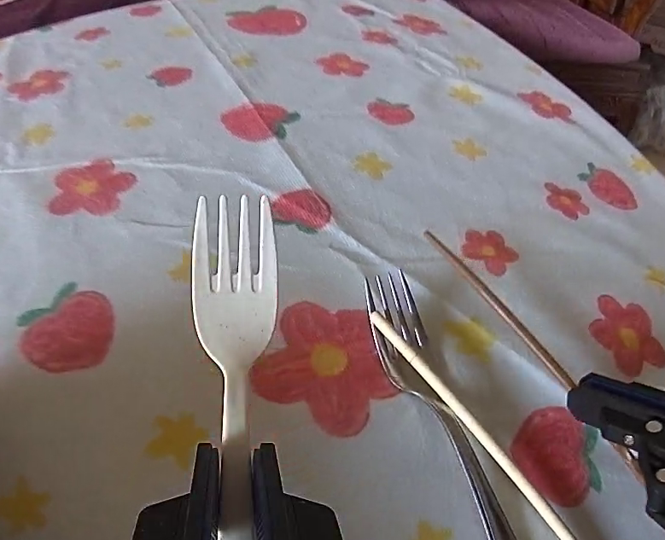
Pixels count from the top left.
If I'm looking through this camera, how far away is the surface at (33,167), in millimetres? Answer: I'd say 303 millimetres.
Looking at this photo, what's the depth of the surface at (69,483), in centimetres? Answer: 17.8 centimetres from the camera.
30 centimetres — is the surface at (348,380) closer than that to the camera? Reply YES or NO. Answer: YES
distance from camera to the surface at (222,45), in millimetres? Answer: About 433 millimetres from the camera.
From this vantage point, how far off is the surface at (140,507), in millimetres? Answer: Looks like 178 millimetres.
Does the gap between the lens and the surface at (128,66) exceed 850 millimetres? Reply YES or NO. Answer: NO
